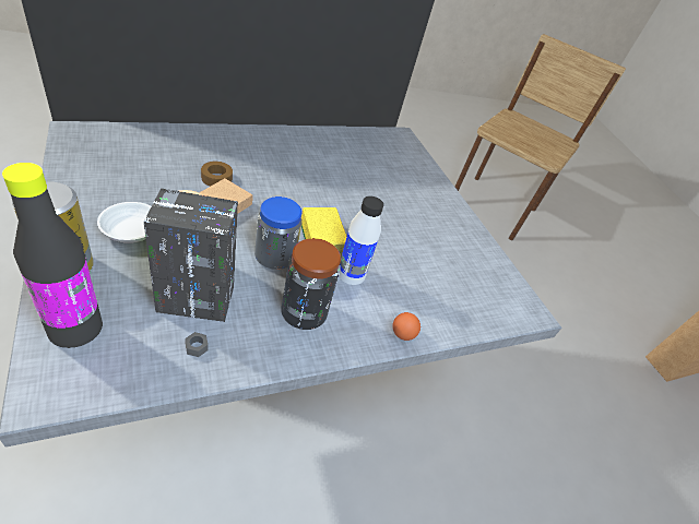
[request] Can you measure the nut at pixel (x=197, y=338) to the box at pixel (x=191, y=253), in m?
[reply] approximately 0.120m
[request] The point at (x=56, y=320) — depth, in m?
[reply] approximately 0.511m
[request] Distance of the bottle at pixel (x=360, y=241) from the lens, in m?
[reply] approximately 0.655m
